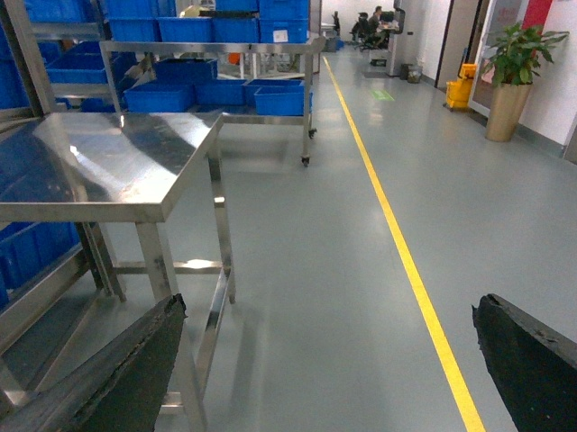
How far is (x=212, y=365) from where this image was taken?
49.47 inches

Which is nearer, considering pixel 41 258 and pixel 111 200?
pixel 111 200

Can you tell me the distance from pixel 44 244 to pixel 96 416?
4.868 ft

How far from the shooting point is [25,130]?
38.58 inches

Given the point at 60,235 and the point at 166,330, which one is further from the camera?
the point at 60,235

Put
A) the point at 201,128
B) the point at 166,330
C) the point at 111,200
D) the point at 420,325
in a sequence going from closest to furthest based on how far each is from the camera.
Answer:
the point at 166,330 → the point at 111,200 → the point at 201,128 → the point at 420,325

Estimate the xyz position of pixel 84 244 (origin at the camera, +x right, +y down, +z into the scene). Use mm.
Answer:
(-799, 76, 1371)

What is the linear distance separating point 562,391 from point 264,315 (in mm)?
1450

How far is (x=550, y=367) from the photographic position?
0.076 m

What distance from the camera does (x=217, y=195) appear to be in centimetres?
123.6

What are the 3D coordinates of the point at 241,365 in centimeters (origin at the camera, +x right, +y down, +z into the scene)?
(-18.7, 49.6, 126.4)

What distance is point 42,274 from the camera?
1245mm

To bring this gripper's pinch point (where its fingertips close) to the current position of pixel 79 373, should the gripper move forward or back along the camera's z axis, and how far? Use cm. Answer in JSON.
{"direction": "back", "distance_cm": 3.3}

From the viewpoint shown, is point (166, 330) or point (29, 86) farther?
point (29, 86)

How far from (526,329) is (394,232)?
2.035 m

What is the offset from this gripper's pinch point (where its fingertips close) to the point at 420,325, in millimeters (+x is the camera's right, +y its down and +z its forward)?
(492, 381, 1338)

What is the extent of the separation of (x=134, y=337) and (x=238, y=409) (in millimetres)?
1188

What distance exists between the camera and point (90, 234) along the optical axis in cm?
132.5

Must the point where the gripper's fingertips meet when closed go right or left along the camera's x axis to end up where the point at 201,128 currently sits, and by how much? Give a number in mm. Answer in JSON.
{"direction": "left", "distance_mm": 268}

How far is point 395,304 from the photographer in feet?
5.042

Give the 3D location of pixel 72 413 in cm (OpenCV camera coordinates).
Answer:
(-3.7, 3.2, 6.0)

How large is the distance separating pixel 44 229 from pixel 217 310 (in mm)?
684

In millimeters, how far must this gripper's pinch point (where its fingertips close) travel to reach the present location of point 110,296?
1680

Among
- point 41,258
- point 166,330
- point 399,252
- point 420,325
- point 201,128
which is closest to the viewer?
point 166,330

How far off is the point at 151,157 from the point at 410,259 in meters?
1.400

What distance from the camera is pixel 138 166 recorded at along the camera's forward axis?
76.6 cm

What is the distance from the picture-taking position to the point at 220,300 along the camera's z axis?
126.3cm
